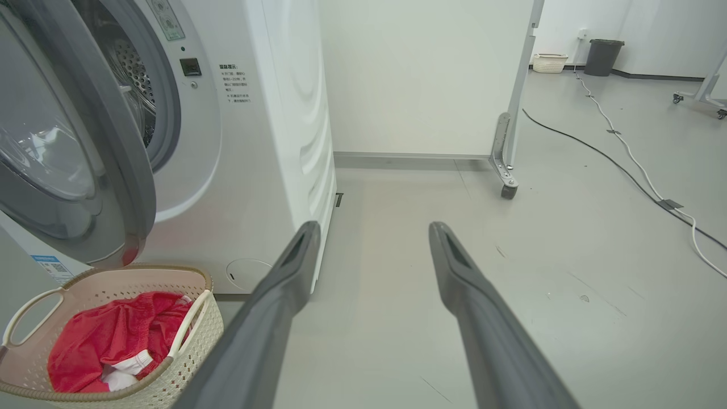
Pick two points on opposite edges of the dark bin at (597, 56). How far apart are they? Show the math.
Real span: about 22.4 cm
Endpoints: (588, 54), (615, 60)
Span in pixels = sqrt((615 - 588)^2 + (60 - 54)^2) = 28 px
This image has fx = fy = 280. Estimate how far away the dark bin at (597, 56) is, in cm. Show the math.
Distance = focal length * real span / span in pixels = 280 * 22.4 / 28 = 224.0 cm
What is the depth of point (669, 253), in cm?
67.1
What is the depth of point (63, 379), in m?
0.363
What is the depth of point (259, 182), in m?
0.404
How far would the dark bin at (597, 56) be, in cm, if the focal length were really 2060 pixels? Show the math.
Distance = focal length * real span / span in pixels = 2060 * 22.4 / 28 = 1648.0 cm
